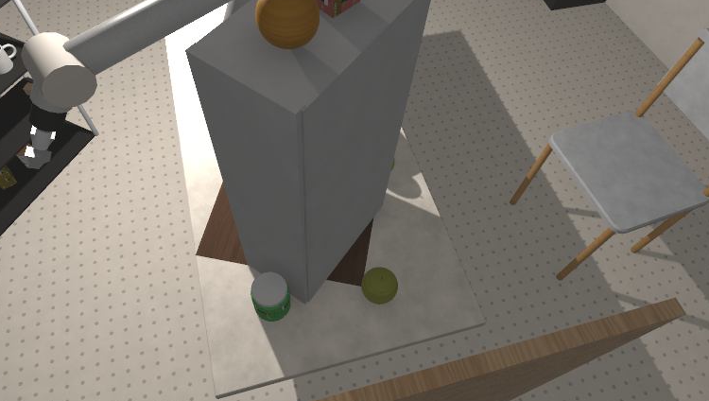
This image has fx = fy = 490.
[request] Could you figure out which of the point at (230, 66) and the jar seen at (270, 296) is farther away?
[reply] the jar seen at (270, 296)
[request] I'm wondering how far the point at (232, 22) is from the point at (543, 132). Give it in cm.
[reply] approximately 215.1 cm
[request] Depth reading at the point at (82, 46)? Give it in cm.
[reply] approximately 86.2 cm
